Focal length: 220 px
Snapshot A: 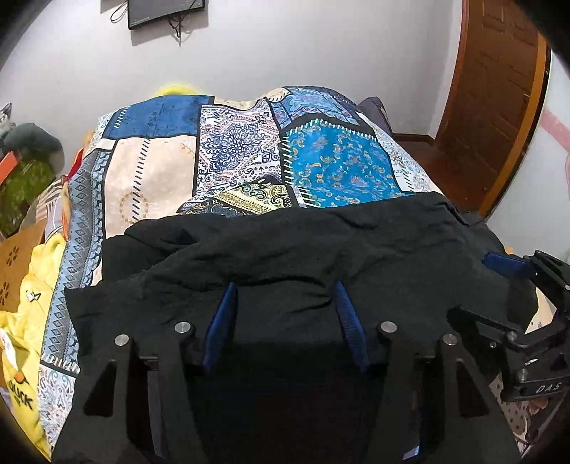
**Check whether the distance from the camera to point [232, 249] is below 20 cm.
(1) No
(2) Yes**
2

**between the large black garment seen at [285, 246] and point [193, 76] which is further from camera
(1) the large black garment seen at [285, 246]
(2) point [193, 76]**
2

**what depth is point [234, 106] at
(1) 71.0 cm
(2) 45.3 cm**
2

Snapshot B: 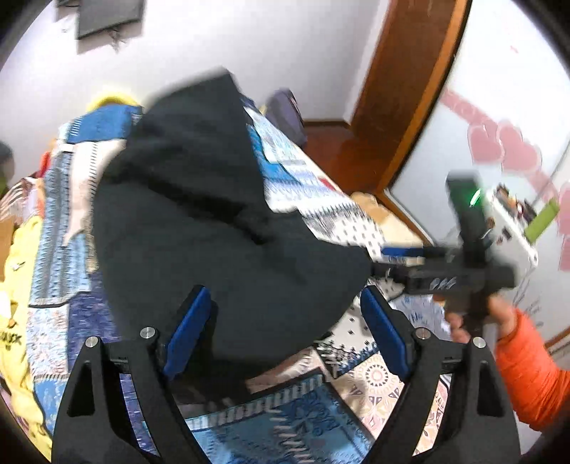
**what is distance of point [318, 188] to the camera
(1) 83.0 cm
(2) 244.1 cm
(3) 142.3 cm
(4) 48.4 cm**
4

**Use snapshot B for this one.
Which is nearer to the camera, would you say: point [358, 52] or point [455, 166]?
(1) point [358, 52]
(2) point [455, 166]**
2

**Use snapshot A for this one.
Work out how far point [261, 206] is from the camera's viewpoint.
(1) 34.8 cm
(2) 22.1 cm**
2

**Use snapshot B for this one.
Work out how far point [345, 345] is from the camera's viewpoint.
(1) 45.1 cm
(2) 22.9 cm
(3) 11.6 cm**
2

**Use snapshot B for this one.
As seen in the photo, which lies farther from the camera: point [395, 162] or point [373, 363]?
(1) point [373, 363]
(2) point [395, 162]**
2

